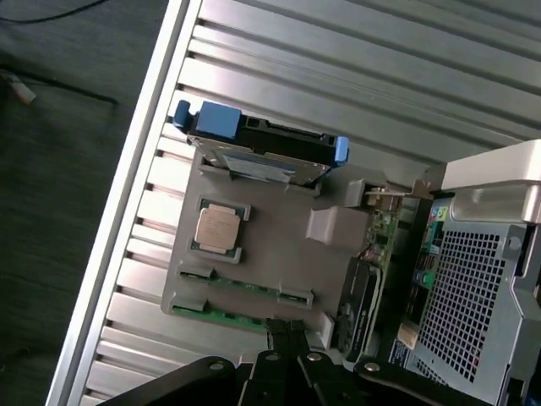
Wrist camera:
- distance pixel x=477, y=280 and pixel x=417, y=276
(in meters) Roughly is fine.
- Roughly 0.09 meters
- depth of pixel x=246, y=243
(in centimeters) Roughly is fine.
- Roughly 37 centimeters
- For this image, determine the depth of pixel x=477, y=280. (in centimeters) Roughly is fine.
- Roughly 27 centimeters
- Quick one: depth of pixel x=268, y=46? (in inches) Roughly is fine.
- Roughly 15 inches
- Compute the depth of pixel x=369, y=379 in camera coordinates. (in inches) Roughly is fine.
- Roughly 4 inches
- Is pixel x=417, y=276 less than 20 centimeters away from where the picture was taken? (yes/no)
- No
